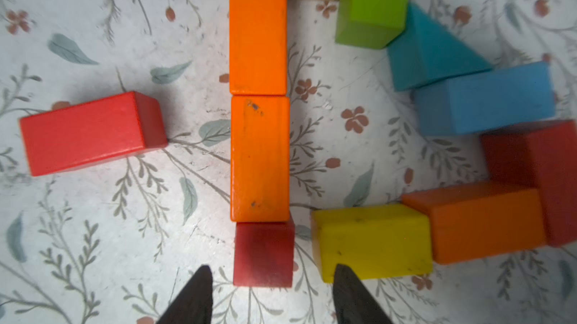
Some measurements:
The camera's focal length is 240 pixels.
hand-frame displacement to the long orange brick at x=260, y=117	left: 1.0 cm / up: 4.4 cm / forward: 5.1 cm
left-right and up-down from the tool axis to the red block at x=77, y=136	left: 9.9 cm / up: 3.7 cm
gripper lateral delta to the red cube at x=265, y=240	left: 0.7 cm
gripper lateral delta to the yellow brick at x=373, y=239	right: 4.8 cm
